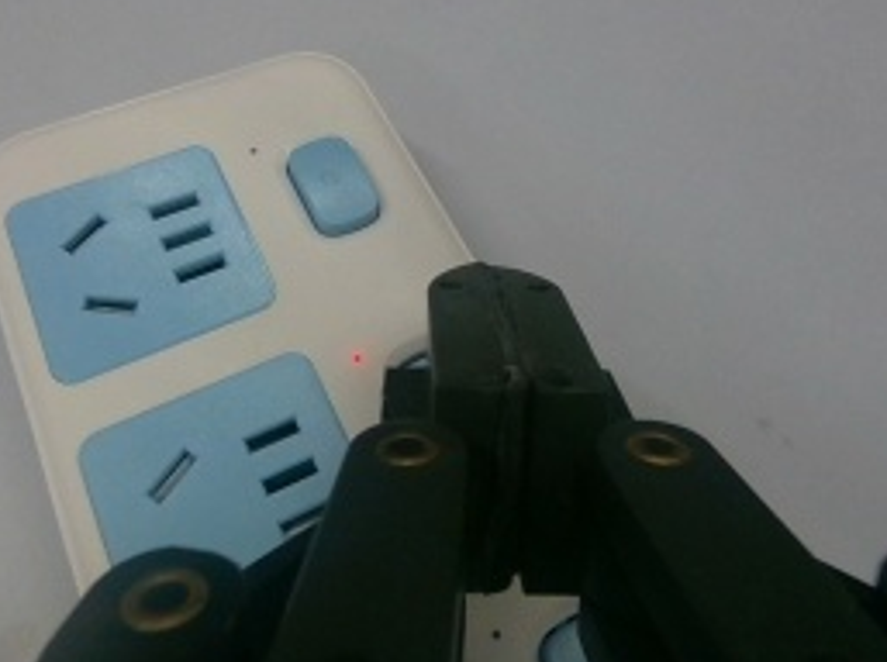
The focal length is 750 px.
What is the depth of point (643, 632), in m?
0.06
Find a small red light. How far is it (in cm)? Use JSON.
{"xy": [357, 356], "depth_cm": 11.2}
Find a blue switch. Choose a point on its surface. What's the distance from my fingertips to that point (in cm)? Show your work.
Where the fingertips would meet: pixel (479, 332), depth ≈ 11.2 cm
Blue switch: pixel (329, 187), depth ≈ 12.3 cm
Ahead = object depth - fingertip depth = 12.3 - 11.2 = 1.1 cm
Right of the fingertips ≈ -2.4 cm
Down from the fingertips ≈ -2.3 cm
Distance = √(ahead² + right² + down²) = √(1.1² + (-2.4)² + (-2.3)²) = 3.5 cm
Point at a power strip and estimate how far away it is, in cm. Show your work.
Pixel: (139, 267)
Opposite edges: (20, 379), (468, 252)
Span in the image = √((468 - 20)² + (379 - 252)²) = 466 px
Real span ≈ 6.9 cm
Distance = focal length · real span / span in the image = 750 · 6.9 / 466 = 11.1 cm
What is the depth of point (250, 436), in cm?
10.5
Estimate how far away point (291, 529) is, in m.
0.10
